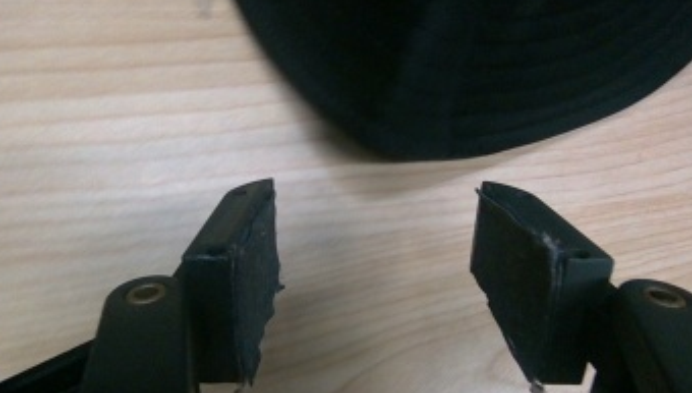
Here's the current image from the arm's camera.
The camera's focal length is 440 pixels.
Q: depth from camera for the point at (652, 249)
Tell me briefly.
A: Depth: 6.1 inches.
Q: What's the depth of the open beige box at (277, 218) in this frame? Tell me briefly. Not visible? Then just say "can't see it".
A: can't see it
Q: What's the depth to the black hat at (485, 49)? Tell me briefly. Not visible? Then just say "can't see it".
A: Its depth is about 5.7 inches.
